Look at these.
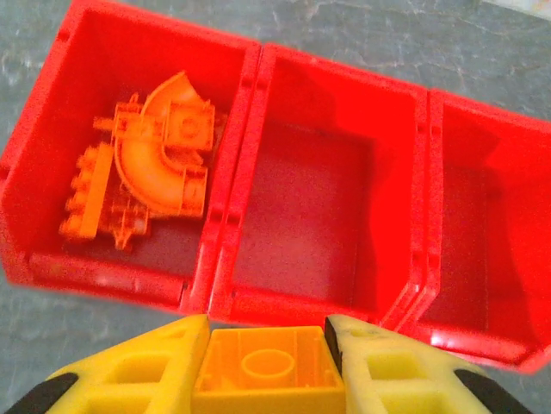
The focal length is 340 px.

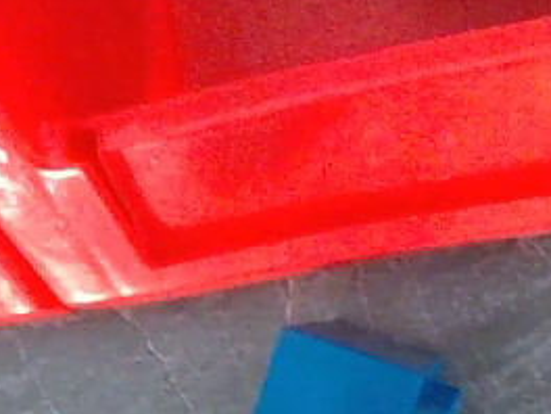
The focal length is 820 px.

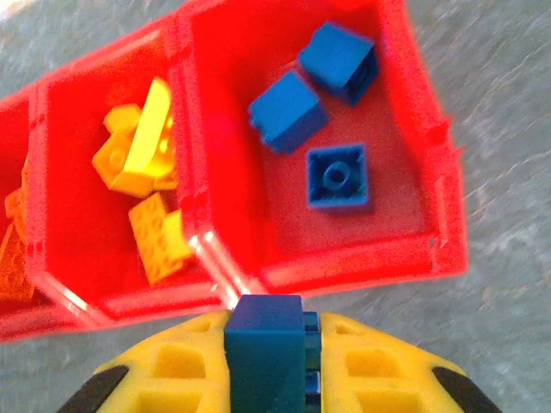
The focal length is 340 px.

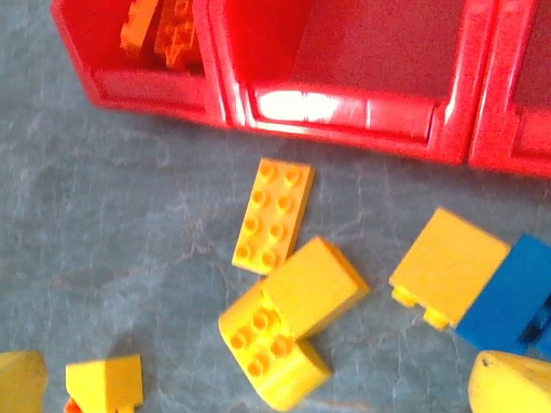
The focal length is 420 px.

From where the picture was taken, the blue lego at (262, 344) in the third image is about 7.5 centimeters away.
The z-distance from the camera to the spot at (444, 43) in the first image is 35.9 centimeters.
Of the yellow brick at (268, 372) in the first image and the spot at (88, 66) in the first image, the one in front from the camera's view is the yellow brick at (268, 372) in the first image.
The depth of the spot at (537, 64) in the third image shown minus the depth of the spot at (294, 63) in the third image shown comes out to -5.4 centimeters.
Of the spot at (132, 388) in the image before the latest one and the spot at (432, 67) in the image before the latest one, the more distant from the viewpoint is the spot at (432, 67) in the image before the latest one.
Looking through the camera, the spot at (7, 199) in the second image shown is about 9.6 centimeters away.
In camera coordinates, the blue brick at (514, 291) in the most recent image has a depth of 16.4 centimeters.
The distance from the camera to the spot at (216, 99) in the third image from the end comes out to 9.2 centimeters.
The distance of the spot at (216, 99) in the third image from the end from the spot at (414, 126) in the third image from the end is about 2.2 centimeters.
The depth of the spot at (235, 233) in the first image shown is 18.6 centimeters.
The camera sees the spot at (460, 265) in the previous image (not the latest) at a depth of 16.2 centimeters.
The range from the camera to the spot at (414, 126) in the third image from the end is 9.0 centimeters.
